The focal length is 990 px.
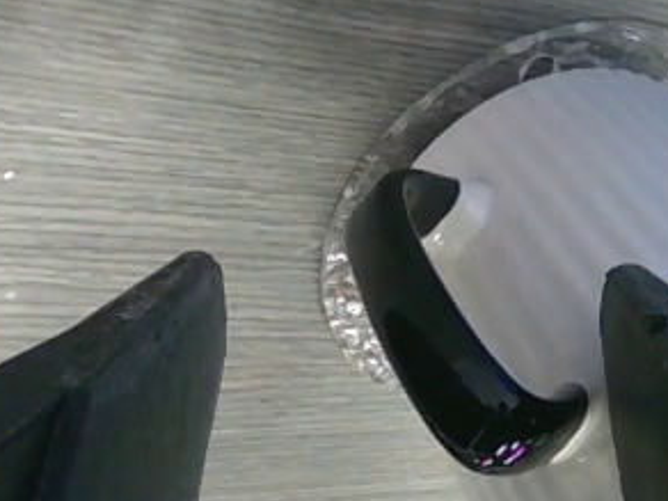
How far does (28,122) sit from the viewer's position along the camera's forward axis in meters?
0.18

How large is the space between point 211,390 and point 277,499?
14.6cm

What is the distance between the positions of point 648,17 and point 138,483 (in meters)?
0.16

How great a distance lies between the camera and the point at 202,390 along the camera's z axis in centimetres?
14.0

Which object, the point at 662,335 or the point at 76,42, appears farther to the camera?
the point at 76,42

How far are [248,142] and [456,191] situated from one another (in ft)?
0.16

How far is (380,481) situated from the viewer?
0.30 meters

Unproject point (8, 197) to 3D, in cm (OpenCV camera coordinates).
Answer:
(-6.1, -1.0, 19.4)

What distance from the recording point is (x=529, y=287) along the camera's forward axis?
0.16 m

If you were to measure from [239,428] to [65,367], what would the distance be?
0.530 ft

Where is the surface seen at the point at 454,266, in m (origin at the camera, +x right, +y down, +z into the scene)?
(0.021, 0.003, 0.172)

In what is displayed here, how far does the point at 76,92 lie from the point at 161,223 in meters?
0.04

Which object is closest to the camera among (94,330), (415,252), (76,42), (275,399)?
(94,330)

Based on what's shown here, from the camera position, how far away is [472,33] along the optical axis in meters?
0.20

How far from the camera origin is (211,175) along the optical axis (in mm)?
204

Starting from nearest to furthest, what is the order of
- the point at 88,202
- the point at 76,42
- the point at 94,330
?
the point at 94,330 → the point at 76,42 → the point at 88,202

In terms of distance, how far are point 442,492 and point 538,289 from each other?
0.17 metres

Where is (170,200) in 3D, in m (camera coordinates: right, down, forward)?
(-0.033, -0.011, 0.205)

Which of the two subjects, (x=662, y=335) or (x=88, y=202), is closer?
(x=662, y=335)

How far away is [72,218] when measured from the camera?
202 mm

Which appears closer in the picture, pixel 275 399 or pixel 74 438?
pixel 74 438

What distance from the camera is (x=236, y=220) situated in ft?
0.70

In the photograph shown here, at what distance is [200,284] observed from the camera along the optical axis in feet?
0.45
